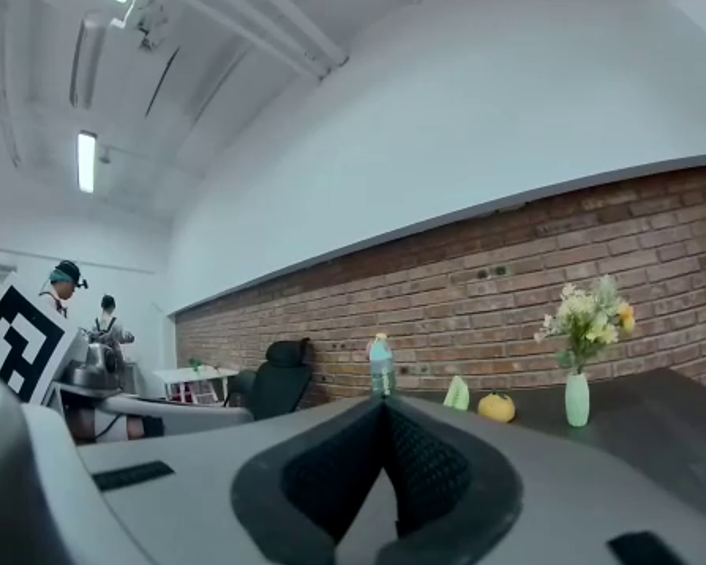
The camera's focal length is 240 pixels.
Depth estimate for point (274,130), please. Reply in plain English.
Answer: Maybe 1.73 m.
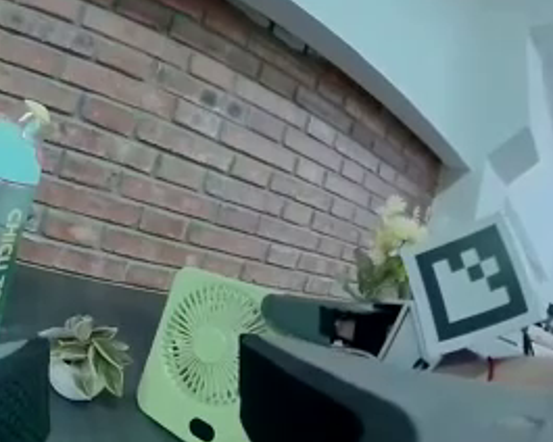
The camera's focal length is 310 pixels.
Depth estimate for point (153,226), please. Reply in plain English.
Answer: Maybe 0.62 m.
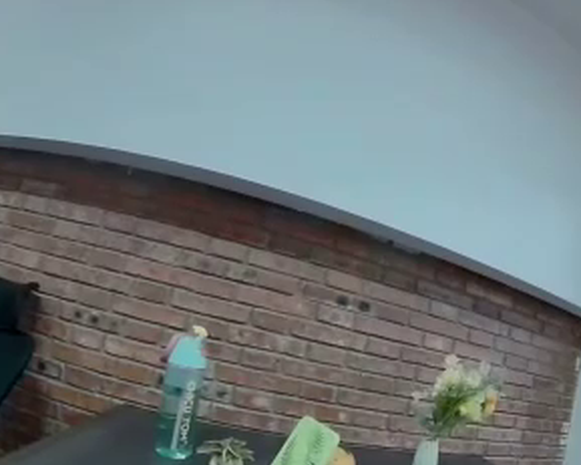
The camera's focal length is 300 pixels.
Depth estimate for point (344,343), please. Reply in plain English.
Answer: Maybe 0.89 m.
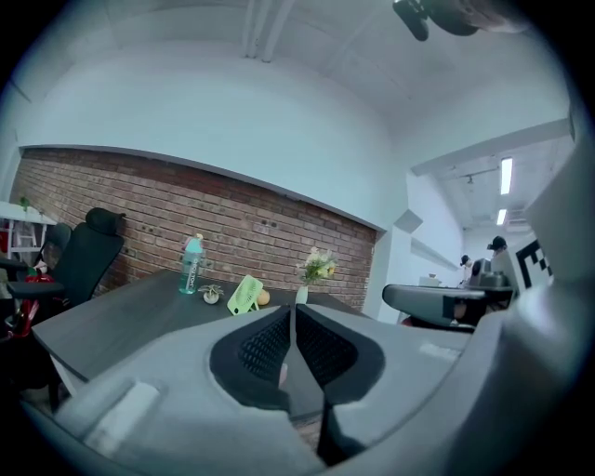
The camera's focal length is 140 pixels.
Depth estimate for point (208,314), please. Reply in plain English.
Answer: Maybe 0.42 m.
